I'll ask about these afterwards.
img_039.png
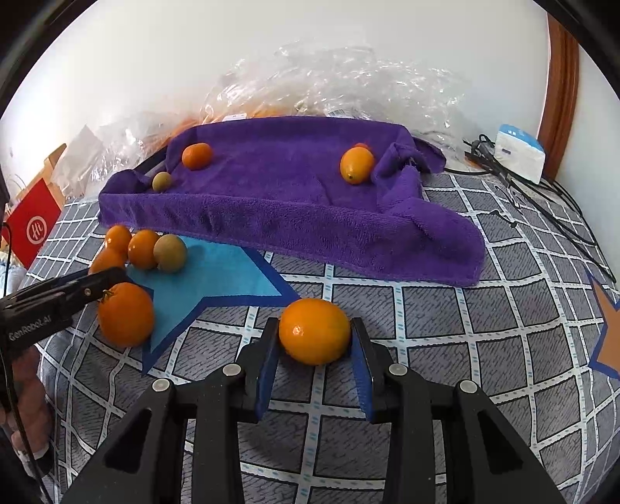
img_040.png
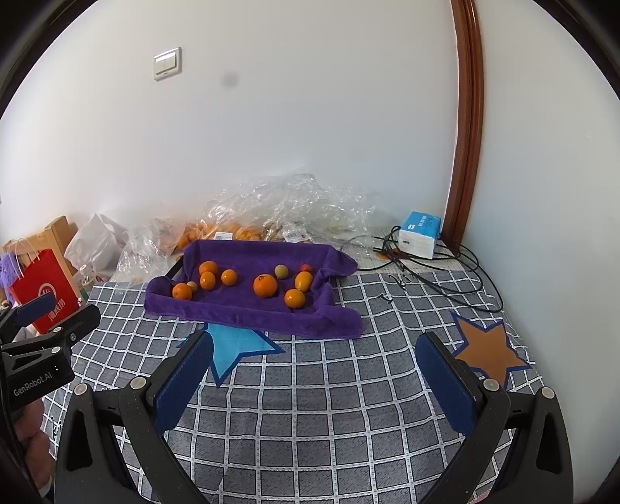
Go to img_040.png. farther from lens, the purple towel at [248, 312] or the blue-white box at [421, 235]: blue-white box
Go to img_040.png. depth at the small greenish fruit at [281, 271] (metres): 0.450
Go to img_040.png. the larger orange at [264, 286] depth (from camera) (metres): 0.402
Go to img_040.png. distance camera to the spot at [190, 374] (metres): 0.080
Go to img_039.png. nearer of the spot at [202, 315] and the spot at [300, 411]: spot at [300, 411]
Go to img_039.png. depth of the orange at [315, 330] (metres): 0.099
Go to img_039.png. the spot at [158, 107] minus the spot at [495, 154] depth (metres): 0.133
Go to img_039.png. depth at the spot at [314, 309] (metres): 0.105
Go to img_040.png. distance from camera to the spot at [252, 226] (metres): 0.580
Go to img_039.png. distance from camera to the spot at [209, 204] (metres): 0.152
